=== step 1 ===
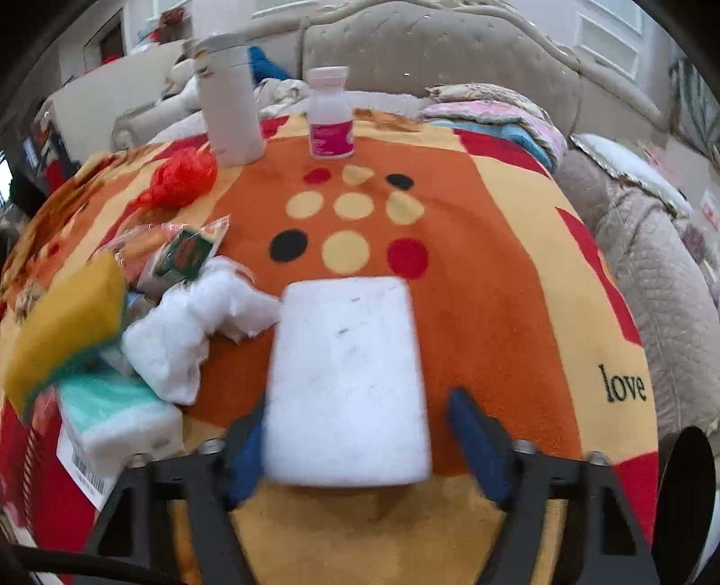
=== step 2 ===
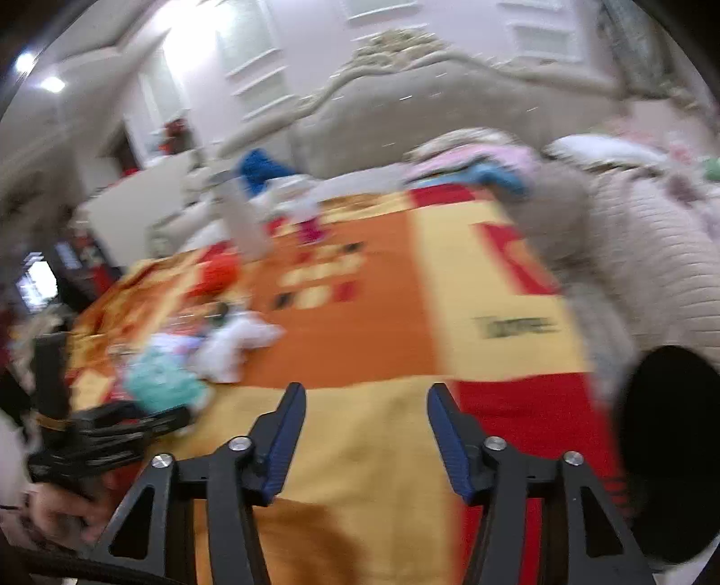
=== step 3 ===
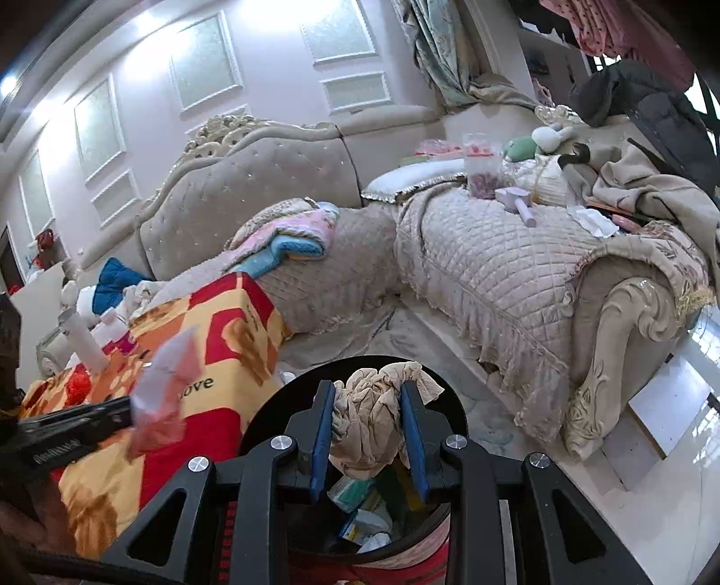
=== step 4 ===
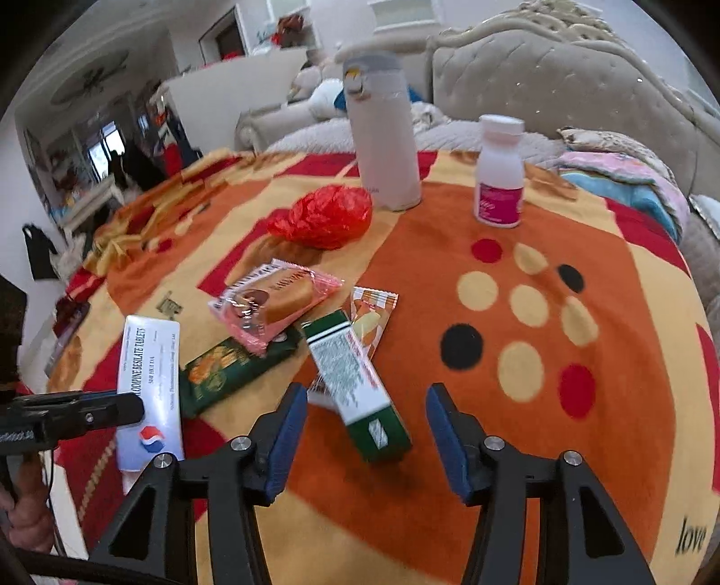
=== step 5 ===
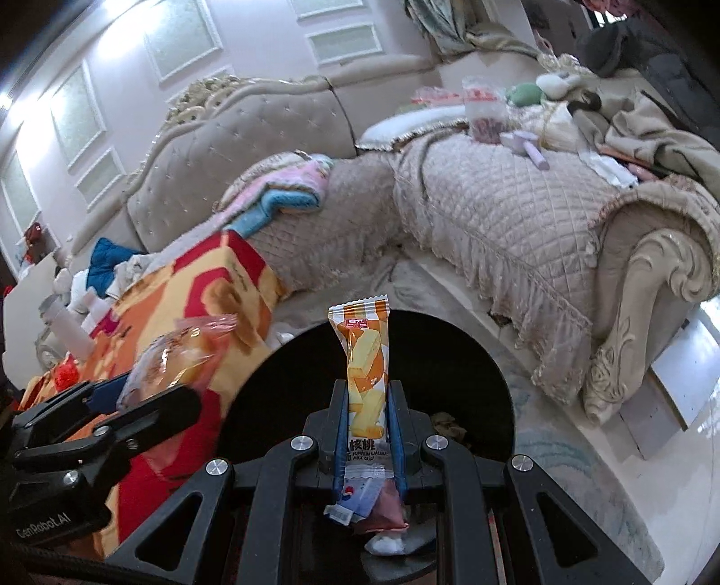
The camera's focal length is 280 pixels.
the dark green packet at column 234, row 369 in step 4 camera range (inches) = 7
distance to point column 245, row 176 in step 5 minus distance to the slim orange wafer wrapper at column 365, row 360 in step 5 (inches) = 35
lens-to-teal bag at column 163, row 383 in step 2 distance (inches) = 8
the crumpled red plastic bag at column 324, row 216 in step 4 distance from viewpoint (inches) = 9
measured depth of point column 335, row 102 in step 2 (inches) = 49
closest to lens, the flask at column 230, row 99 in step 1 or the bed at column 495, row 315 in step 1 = bed
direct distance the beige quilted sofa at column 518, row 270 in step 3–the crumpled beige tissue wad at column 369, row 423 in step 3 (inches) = 23
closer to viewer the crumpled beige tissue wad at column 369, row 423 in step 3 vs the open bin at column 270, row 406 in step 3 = crumpled beige tissue wad
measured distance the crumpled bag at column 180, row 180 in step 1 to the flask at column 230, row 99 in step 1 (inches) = 4
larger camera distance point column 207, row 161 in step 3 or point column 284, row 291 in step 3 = point column 207, row 161 in step 3
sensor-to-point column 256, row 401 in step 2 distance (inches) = 8
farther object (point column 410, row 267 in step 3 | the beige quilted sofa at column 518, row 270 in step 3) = point column 410, row 267 in step 3
